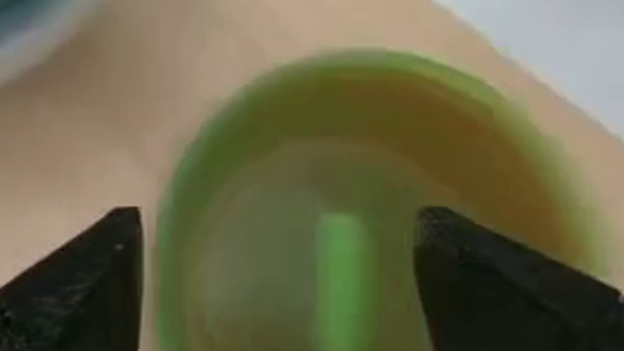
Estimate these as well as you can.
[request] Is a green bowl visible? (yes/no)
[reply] yes
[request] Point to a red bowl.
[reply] I can't answer that: there isn't a red bowl in the photo.
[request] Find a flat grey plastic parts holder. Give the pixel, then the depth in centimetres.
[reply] I can't tell, because I don't see any flat grey plastic parts holder.
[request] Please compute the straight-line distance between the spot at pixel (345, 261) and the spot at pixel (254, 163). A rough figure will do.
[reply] It's about 4 cm.
